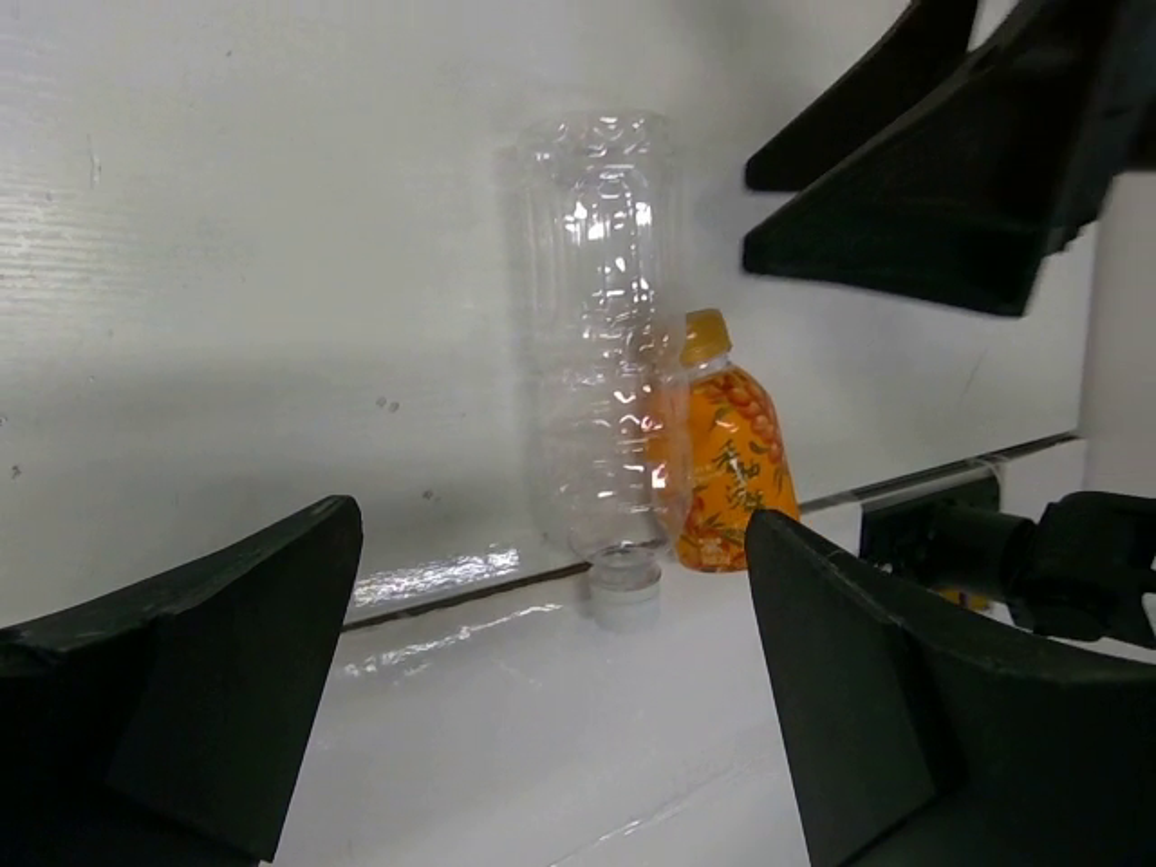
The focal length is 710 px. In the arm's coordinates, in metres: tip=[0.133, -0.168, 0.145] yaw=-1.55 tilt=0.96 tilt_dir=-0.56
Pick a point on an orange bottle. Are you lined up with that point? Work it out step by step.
Orange bottle: at (736, 438)
Spot straight below the gripper: (329, 445)
Gap right in the picture ≈ 0.162 m
Gap up in the picture ≈ -0.004 m
Picture right, in the arm's axes = (cos(yaw), sin(yaw)) = (cos(-1.55), sin(-1.55)) = (0.021, -1.000)
Picture up, in the arm's axes = (-sin(yaw), cos(yaw)) = (1.000, 0.021)
Move = gap right × picture right + gap up × picture up = 0.162 × (0.021, -1.000) + (-0.004) × (1.000, 0.021) = (-0.001, -0.162) m
New position = tip + move = (0.133, -0.168) + (-0.001, -0.162) = (0.132, -0.330) m
Distance to move = √((-0.001)² + (-0.162)²) = 0.162 m
Lined up (within 0.02 m)? 0.162 ≥ 0.02, so no
